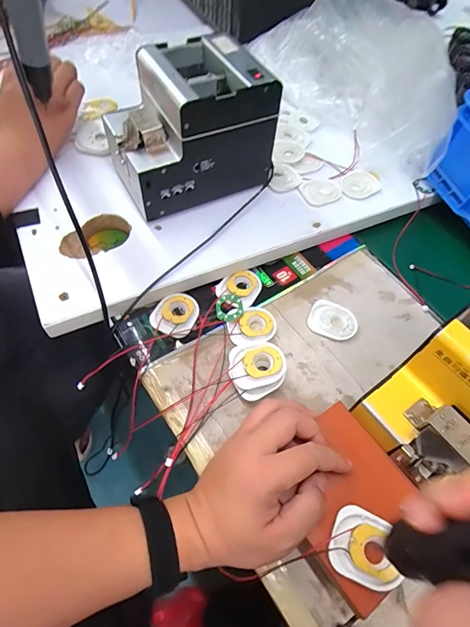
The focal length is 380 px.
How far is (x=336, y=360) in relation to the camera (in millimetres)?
442

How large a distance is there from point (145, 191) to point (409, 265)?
0.365 m

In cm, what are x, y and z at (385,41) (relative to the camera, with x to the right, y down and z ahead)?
(20.3, -36.8, 51.7)

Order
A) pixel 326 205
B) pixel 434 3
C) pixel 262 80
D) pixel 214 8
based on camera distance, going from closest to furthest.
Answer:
1. pixel 262 80
2. pixel 326 205
3. pixel 214 8
4. pixel 434 3

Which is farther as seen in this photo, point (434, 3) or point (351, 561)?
point (434, 3)

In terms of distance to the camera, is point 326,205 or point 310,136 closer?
point 326,205

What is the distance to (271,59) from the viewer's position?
66.8 cm

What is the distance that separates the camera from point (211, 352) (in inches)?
17.17

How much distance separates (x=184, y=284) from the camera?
46.1cm

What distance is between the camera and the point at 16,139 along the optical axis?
483 millimetres

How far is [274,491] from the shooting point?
0.951ft

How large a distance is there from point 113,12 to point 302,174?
28.43 inches

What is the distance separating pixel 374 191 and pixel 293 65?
0.943 feet

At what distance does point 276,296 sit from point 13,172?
392 mm

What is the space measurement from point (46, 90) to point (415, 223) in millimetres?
523

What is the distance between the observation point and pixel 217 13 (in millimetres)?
737

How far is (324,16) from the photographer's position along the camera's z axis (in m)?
0.603

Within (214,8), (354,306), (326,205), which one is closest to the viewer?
(354,306)

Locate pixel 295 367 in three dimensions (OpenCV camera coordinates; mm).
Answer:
(68, 61, 433)

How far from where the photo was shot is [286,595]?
12.46 inches

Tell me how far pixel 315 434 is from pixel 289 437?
0.025 meters

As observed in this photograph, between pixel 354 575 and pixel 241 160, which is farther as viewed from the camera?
pixel 241 160

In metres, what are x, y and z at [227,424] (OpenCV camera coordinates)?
(-0.008, 0.115, 0.396)
